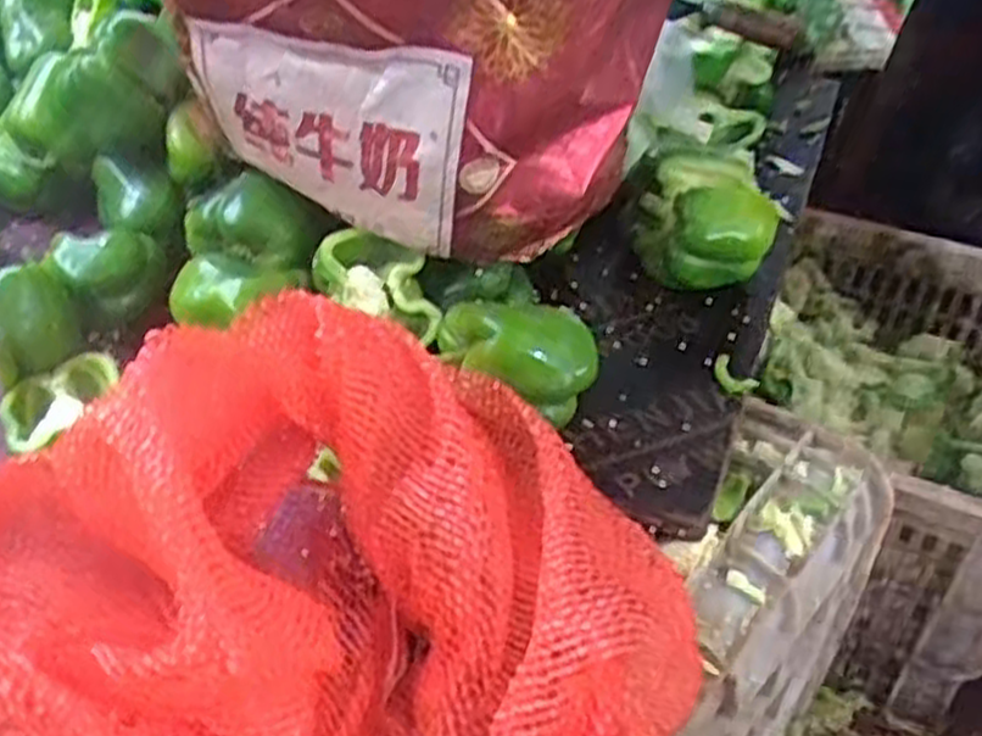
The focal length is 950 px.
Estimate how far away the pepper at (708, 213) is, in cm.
74.2
